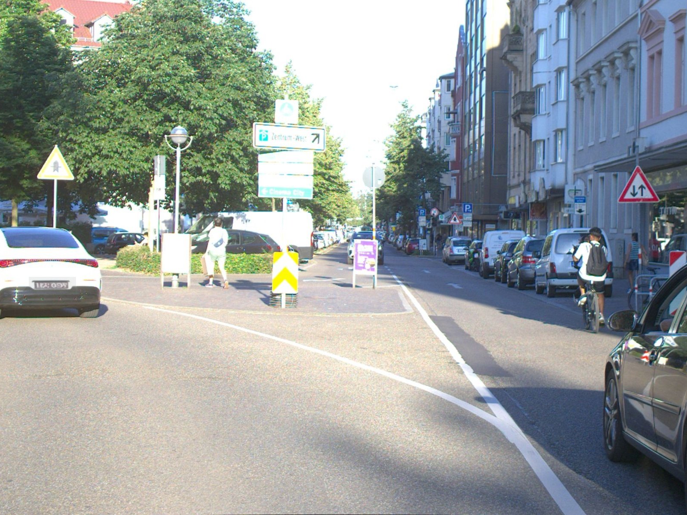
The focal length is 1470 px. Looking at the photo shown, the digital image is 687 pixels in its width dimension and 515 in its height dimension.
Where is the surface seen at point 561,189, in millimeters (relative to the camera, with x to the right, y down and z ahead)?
(10648, -3278, 72066)

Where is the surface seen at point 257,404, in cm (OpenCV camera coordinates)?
(-76, 130, 1303)

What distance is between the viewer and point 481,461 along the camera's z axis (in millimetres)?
9962

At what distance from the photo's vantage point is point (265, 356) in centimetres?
1785

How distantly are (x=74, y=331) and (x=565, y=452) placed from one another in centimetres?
1197

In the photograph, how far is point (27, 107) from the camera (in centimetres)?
5957

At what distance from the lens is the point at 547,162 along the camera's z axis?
7596 cm

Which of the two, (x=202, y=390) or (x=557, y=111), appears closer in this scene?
(x=202, y=390)

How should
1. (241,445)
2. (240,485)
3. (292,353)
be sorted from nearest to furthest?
(240,485)
(241,445)
(292,353)

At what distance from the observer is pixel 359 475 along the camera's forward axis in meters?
9.34

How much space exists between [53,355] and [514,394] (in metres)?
5.96

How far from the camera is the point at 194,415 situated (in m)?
12.4

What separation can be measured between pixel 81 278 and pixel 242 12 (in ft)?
128

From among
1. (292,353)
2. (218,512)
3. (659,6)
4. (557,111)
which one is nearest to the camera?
(218,512)

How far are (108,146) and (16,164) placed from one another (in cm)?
739

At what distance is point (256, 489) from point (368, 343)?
1122 cm

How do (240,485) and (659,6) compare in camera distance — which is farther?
(659,6)

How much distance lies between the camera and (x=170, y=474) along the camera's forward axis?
9.23 m

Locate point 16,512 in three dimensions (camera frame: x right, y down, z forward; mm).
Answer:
(-1790, 1387, 8047)

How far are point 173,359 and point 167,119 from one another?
32956mm

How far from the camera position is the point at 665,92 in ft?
157

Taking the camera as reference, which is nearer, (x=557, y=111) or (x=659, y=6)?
(x=659, y=6)

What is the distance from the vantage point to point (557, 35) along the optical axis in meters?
73.8
